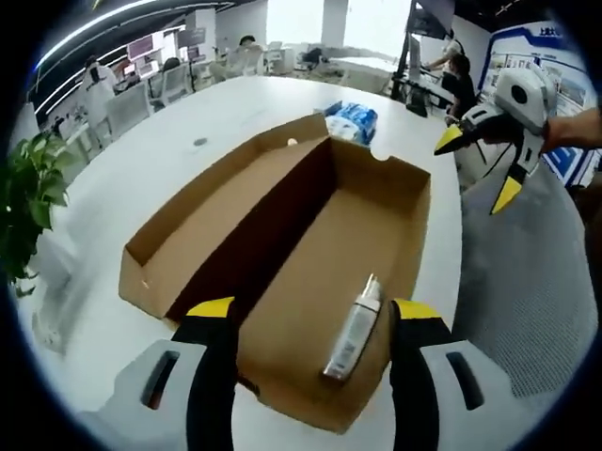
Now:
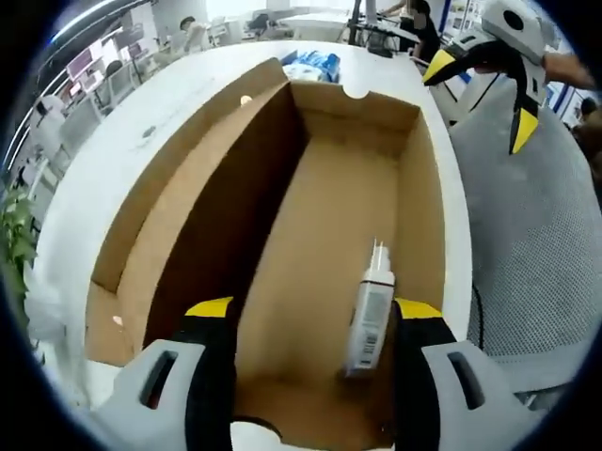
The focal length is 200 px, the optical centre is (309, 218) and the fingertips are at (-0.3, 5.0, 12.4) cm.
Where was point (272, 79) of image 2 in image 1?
[315, 132]
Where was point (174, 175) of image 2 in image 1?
[222, 186]
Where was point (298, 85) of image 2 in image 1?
[336, 141]
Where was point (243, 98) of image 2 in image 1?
[290, 140]
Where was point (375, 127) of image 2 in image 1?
[392, 185]
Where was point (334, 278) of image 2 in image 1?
[333, 297]
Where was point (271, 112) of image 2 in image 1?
[311, 160]
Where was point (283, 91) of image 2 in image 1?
[323, 144]
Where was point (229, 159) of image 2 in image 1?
[274, 192]
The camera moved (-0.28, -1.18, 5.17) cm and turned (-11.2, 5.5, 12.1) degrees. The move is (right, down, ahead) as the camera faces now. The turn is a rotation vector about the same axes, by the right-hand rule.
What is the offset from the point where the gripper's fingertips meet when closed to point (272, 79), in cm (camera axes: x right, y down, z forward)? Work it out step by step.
Same point in image 1: (315, 132)
Lens distortion: too large to triangulate
Depth ~ 19.3 cm
Right of the camera ~ -4.4 cm
Down from the camera ~ -16.5 cm
From the fingertips = (right, down, depth) - fingertips = (-4.4, -16.5, 19.3) - (-0.3, 5.0, 12.4) = (-4.1, -21.5, 6.9) cm
Between the fingers? no
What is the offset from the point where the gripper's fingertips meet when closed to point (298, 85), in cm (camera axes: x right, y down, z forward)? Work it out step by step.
Same point in image 1: (336, 141)
Lens distortion: too large to triangulate
Depth ~ 18.8 cm
Right of the camera ~ -1.2 cm
Down from the camera ~ -14.9 cm
From the fingertips = (right, down, depth) - fingertips = (-1.2, -14.9, 18.8) - (-0.3, 5.0, 12.4) = (-0.9, -19.9, 6.4) cm
Between the fingers? no
